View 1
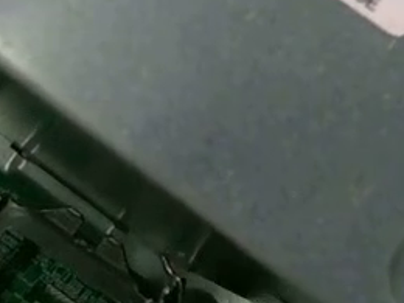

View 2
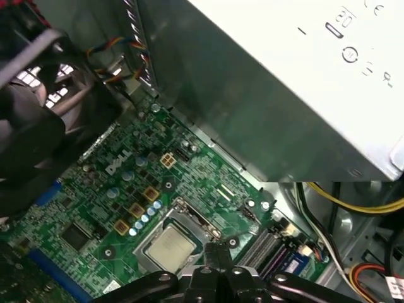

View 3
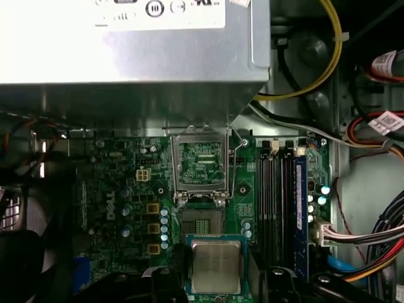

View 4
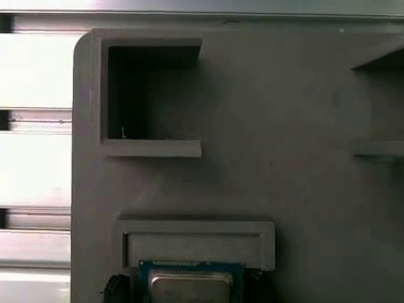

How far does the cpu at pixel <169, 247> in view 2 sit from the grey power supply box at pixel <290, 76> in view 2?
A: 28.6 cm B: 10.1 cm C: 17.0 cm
C: 17.0 cm
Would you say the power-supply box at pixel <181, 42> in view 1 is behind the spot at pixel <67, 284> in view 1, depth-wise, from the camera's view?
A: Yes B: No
B: No
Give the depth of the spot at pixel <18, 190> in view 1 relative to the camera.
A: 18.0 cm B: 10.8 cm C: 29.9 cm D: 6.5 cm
A: 18.0 cm
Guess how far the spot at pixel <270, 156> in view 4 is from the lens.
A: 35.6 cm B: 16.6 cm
B: 16.6 cm
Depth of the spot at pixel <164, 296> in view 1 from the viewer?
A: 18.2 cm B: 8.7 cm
A: 18.2 cm
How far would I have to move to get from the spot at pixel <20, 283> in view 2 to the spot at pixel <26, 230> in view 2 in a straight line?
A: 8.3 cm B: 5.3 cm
B: 5.3 cm
